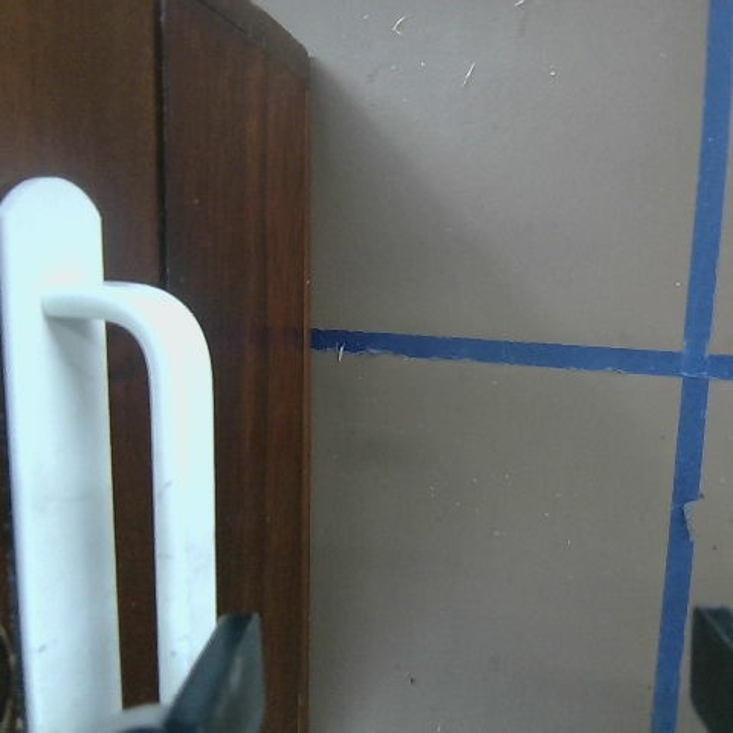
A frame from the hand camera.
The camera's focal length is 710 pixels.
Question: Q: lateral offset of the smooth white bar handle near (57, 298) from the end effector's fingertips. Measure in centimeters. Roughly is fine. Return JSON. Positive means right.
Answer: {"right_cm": -9}

